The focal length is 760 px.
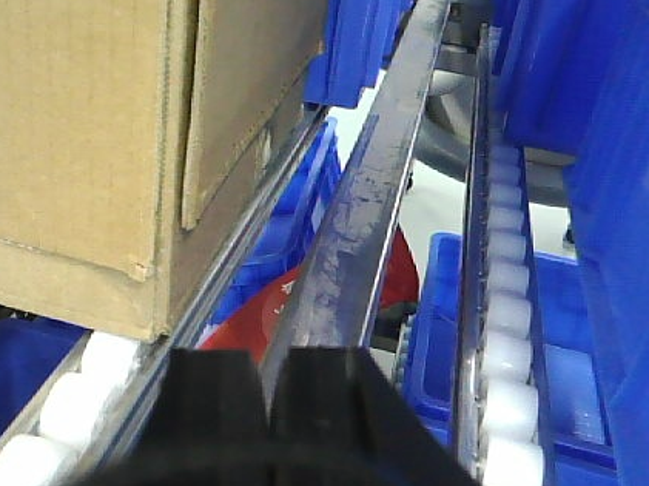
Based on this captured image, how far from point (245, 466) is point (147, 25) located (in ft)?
0.653

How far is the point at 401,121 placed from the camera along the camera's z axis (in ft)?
1.896

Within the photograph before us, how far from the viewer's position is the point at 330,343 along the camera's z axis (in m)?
0.354

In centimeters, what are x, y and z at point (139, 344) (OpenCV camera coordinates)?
(-8.2, 4.5, 33.6)

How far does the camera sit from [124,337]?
0.335 m

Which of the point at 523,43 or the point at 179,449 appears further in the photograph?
the point at 523,43

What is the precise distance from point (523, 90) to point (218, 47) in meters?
0.372

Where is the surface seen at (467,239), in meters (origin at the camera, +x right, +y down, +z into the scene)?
(0.091, -0.002, 0.494)

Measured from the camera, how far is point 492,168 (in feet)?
1.830

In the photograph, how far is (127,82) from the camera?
10.30 inches

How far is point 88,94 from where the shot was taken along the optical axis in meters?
0.265

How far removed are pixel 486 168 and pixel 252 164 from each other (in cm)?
20.7

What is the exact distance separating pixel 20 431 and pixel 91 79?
14.1cm

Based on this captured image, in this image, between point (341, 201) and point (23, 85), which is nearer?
point (23, 85)

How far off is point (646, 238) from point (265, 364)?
18.4 centimetres

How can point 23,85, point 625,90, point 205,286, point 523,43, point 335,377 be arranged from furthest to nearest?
point 523,43 > point 625,90 > point 205,286 > point 23,85 > point 335,377

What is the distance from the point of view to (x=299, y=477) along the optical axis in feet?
0.273

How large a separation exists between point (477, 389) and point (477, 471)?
0.052 metres

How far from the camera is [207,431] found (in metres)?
0.093

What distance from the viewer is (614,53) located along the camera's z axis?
0.532 m

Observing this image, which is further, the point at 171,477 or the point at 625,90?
the point at 625,90

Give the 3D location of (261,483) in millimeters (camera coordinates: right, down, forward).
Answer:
(-7, 25, 82)

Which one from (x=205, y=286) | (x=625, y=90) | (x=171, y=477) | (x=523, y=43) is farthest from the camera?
(x=523, y=43)
